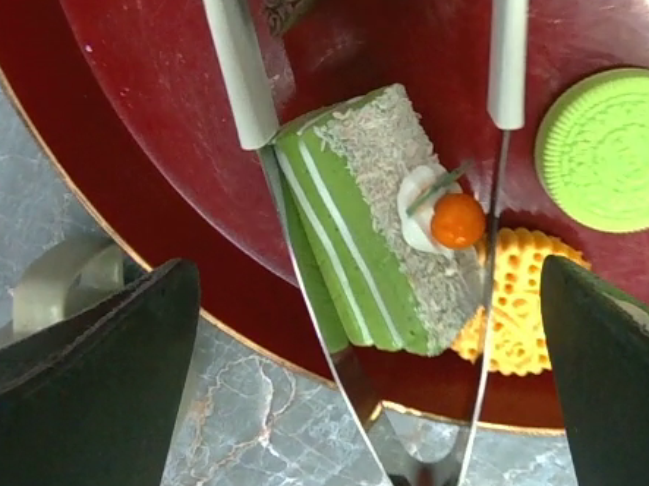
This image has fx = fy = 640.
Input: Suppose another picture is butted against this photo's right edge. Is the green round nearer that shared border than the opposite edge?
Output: Yes
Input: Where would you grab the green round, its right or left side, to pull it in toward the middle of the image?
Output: Left
